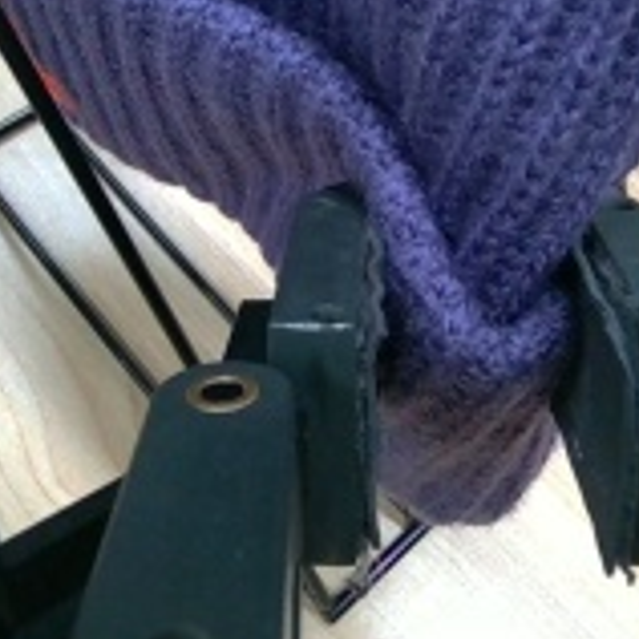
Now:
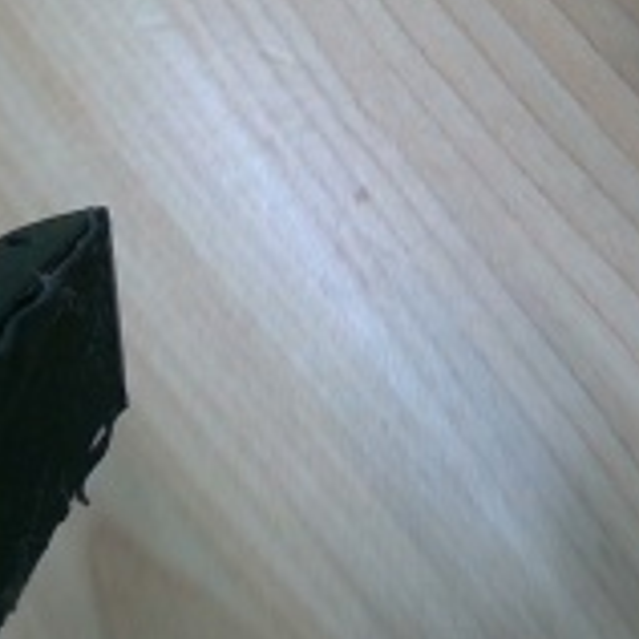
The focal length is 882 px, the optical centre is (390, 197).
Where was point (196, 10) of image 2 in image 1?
out of view
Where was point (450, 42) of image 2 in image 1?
out of view
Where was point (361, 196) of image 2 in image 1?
out of view
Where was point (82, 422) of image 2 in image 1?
on the gripper
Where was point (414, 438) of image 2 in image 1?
out of view
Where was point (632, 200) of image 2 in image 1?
out of view
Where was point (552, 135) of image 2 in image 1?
out of view
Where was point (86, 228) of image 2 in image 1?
on the gripper
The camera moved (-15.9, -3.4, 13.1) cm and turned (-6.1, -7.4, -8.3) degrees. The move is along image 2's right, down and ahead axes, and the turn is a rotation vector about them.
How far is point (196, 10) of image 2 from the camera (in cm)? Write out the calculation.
In image 1: out of view, so can't triangulate
Depth ≈ 17.4 cm
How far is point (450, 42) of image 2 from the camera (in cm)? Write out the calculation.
In image 1: out of view, so can't triangulate
Depth ≈ 17.3 cm
